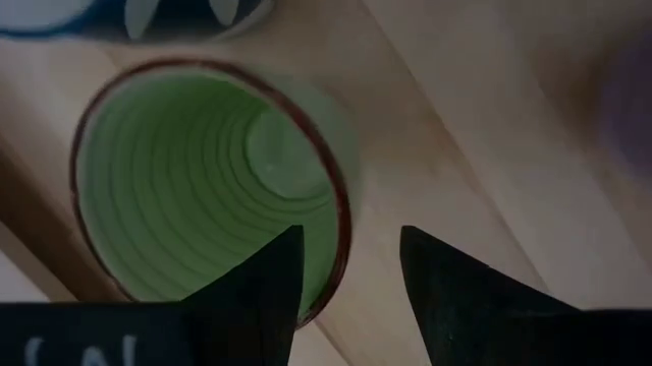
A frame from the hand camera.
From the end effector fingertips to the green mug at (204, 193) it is 3.1 in.
